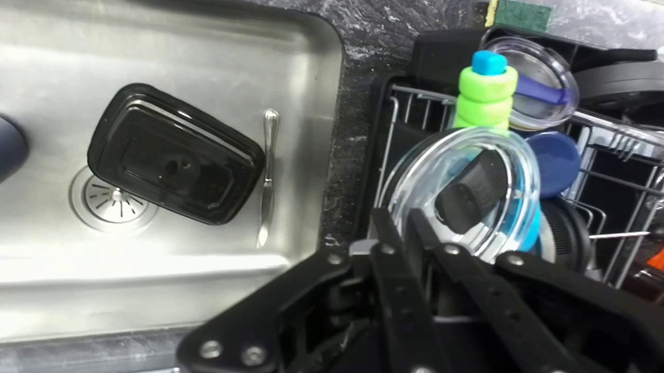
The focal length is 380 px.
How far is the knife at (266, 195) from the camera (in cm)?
63.8
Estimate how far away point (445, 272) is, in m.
0.117
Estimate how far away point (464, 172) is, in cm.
18.6
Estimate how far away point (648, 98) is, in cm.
32.3
